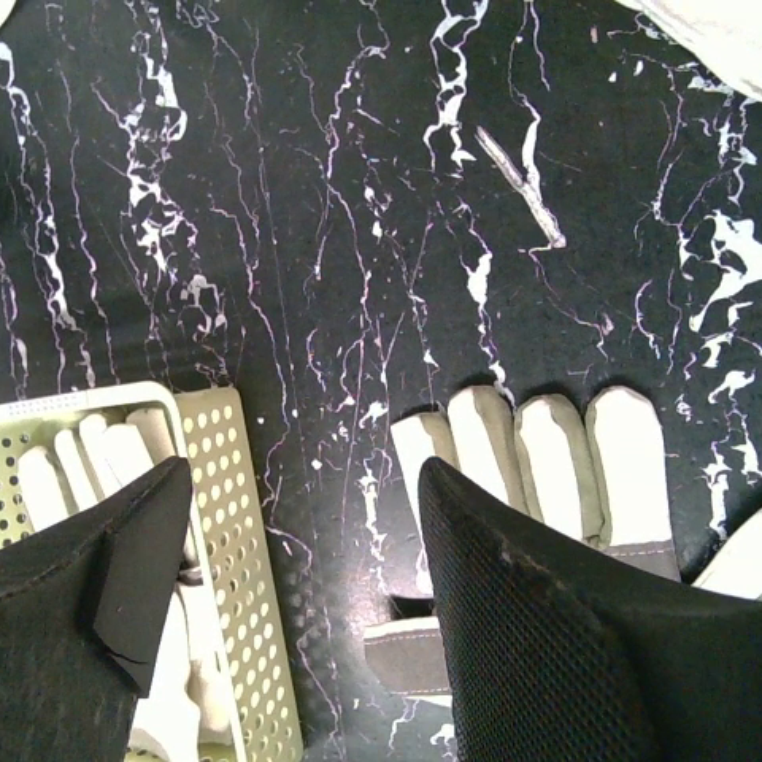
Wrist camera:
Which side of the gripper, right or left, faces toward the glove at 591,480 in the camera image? Right
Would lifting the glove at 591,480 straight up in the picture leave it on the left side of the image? No
